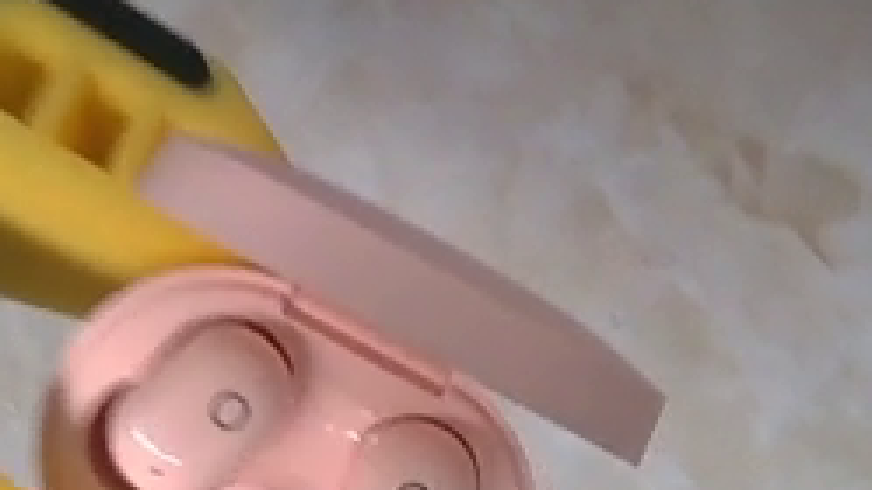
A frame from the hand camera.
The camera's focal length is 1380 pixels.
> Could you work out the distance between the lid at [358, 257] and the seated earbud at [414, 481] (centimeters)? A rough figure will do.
3 cm
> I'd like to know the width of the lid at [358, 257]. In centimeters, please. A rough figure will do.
1 cm
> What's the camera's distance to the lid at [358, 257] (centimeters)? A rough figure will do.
13 cm
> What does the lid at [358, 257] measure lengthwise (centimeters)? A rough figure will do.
6 cm
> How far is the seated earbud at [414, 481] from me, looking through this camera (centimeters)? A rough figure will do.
15 cm
